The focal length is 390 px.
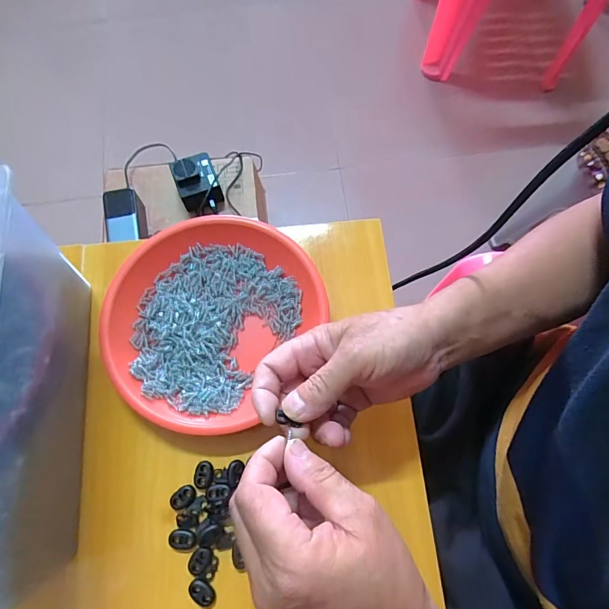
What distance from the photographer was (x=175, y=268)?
1.249ft

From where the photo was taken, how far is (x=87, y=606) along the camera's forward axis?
0.30m

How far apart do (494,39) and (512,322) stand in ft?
3.95

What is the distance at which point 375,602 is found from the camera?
18.2 cm

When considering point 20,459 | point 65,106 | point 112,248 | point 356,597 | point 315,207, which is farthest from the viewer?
point 65,106

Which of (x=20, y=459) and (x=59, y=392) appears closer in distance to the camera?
(x=20, y=459)

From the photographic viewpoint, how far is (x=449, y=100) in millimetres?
1098

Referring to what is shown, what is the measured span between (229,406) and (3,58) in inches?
72.63

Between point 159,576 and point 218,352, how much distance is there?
0.18m

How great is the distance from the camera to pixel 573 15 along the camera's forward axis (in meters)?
1.17

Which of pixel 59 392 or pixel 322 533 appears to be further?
pixel 59 392

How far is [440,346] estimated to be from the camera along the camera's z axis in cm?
26.8

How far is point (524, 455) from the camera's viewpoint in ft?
1.00

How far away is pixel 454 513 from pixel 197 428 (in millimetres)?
262

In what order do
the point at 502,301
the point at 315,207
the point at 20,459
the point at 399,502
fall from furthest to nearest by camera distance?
the point at 315,207 → the point at 399,502 → the point at 502,301 → the point at 20,459

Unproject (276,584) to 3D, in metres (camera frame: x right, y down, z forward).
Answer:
(-0.013, 0.133, 0.179)

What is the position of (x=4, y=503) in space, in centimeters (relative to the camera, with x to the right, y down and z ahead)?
(-18.2, 12.2, 23.6)

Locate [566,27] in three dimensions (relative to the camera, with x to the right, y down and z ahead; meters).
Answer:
(0.749, -0.786, 1.161)

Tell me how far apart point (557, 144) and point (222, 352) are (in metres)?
1.11

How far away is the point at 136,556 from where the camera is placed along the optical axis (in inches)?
12.34

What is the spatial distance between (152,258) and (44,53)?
1.70 meters

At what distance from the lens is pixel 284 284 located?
37.1 centimetres

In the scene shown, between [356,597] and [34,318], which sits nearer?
[356,597]
